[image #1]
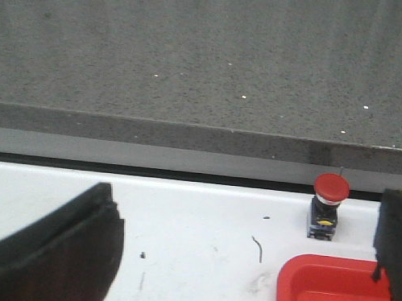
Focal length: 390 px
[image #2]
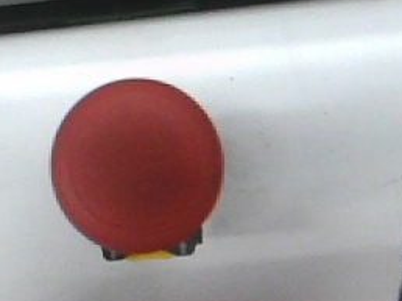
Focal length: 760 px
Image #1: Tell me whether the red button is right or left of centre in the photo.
right
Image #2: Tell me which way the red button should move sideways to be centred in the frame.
right
